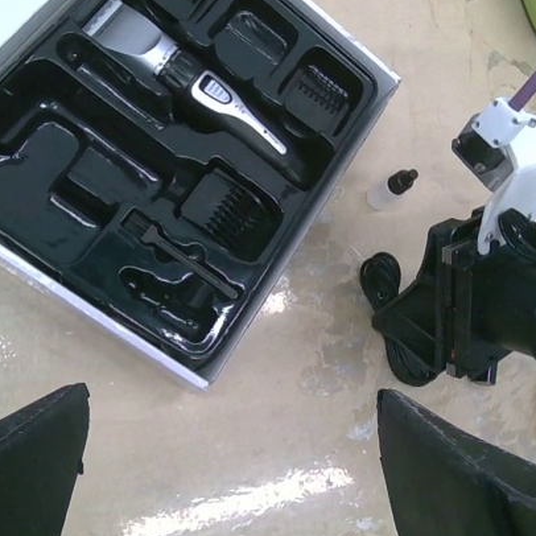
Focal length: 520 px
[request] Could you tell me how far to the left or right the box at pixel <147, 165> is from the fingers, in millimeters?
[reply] Left 66 millimeters
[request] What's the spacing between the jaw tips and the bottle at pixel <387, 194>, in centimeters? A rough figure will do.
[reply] 30 centimeters
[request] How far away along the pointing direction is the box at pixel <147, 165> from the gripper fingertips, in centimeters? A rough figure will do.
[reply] 22 centimeters
